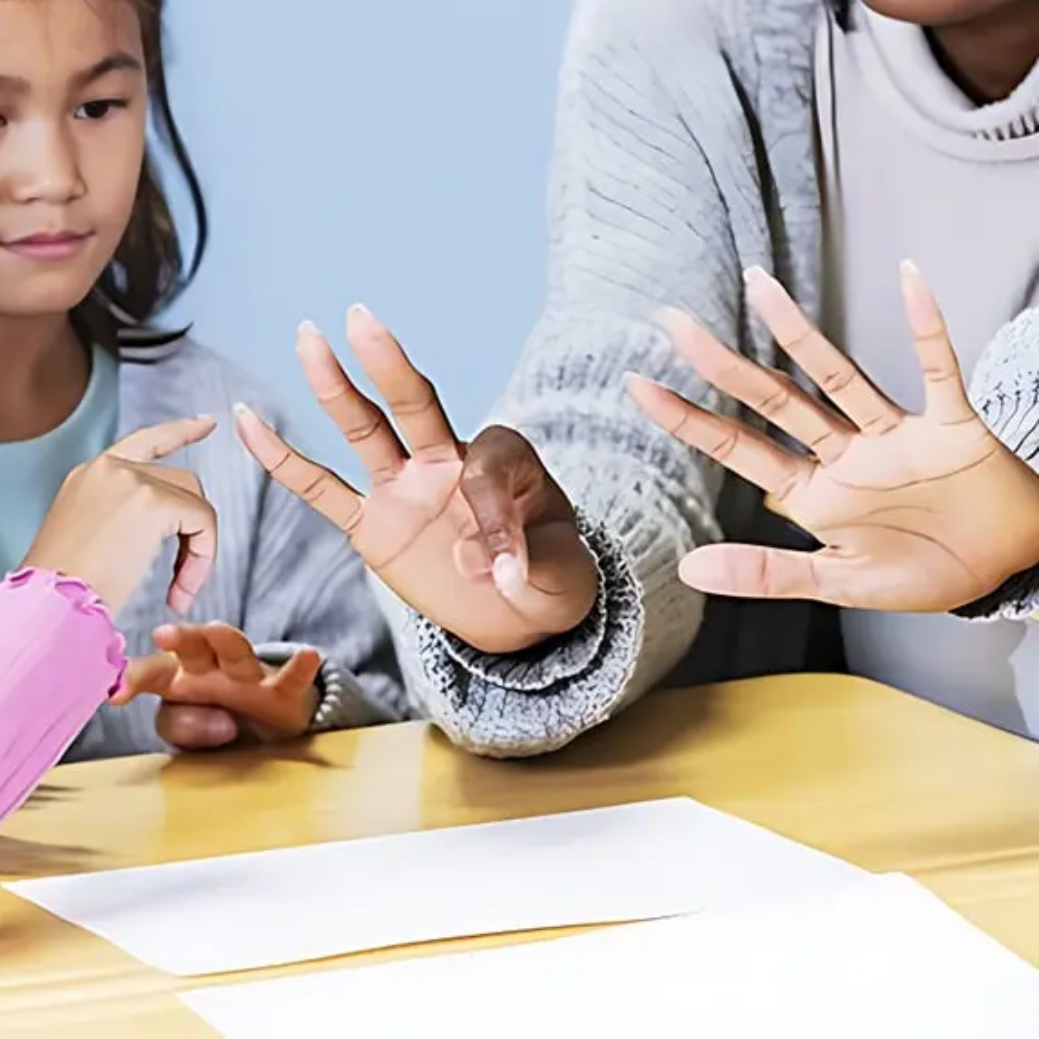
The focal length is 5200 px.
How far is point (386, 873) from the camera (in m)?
1.98
